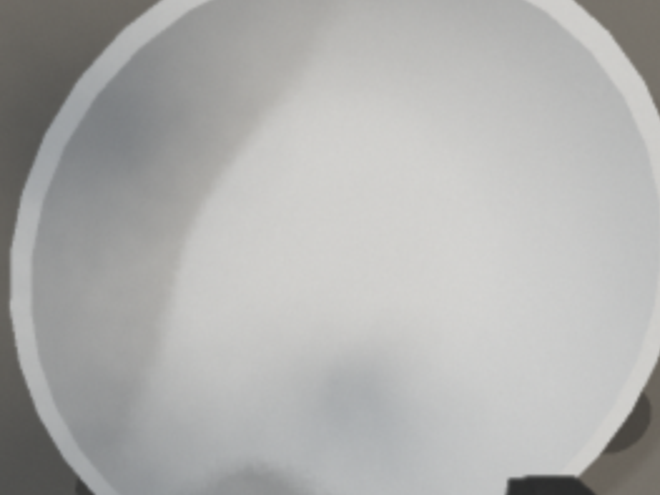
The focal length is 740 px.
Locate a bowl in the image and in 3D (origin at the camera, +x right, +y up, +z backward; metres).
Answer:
[345, 257], at (0.002, -0.002, -0.135)

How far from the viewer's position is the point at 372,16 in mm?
116

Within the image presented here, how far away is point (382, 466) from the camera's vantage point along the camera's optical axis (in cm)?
13.7

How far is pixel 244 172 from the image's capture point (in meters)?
0.128

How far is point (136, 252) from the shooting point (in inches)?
4.88

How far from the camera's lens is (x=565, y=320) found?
0.439ft

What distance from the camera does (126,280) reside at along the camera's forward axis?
123mm

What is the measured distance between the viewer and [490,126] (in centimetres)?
12.9

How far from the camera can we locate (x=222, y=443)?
0.433ft
